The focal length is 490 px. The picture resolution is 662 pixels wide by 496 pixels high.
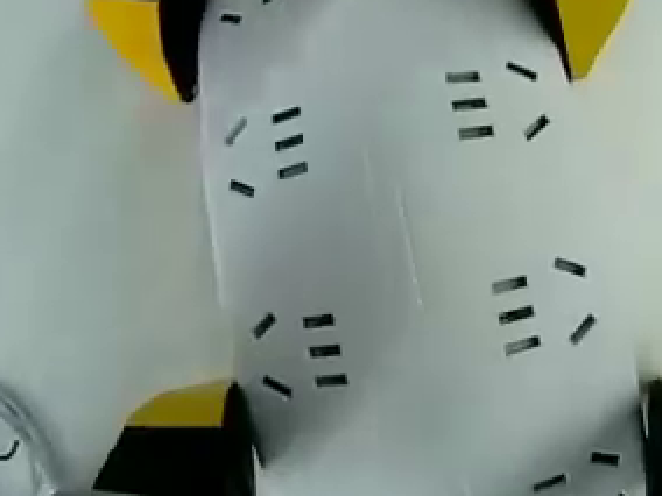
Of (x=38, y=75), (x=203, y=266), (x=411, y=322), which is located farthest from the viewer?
(x=38, y=75)

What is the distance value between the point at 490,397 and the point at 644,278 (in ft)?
0.188

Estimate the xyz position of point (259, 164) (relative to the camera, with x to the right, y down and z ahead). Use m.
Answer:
(-0.017, -0.019, 0.111)

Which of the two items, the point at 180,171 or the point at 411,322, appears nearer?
the point at 411,322

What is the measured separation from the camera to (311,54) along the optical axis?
0.351 ft

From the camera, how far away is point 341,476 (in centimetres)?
10.1

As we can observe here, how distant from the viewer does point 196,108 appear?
14.4 cm

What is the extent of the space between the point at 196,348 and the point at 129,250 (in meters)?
0.037

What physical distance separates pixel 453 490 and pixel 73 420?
132 millimetres

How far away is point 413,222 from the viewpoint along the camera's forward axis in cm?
9.9

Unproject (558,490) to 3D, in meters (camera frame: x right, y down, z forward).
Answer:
(0.045, 0.055, 0.090)

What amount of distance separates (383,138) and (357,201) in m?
0.014

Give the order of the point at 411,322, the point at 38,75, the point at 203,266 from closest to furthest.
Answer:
the point at 411,322 < the point at 203,266 < the point at 38,75

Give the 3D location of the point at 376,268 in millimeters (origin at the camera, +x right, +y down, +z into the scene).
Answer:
(9, 4, 100)

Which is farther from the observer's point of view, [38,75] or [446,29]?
[38,75]

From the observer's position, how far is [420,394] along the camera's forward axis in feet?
0.316

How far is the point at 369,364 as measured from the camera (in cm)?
9.9

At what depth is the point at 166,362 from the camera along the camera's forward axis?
0.142 metres

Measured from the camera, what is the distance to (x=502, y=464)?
9.2 centimetres

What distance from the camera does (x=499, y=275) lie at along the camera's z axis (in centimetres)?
9.5

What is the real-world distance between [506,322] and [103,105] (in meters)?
0.144

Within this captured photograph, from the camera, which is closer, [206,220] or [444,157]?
[444,157]

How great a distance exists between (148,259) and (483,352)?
10.2 cm
